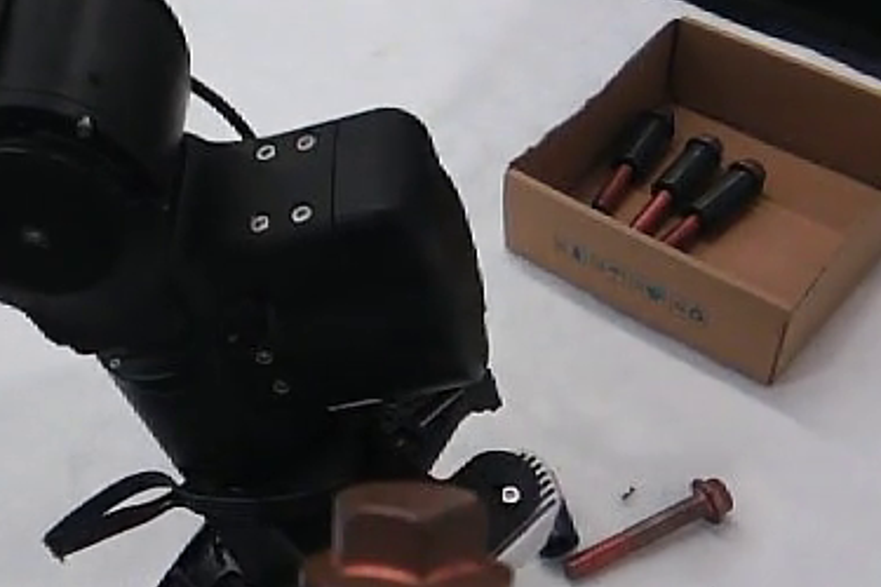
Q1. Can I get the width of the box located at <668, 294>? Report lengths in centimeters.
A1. 15.5 cm.

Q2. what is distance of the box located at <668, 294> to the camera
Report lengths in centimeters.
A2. 50.8 cm.

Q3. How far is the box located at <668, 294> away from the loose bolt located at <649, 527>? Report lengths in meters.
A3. 0.110 m.

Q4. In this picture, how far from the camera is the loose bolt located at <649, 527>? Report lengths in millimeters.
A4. 463 mm.

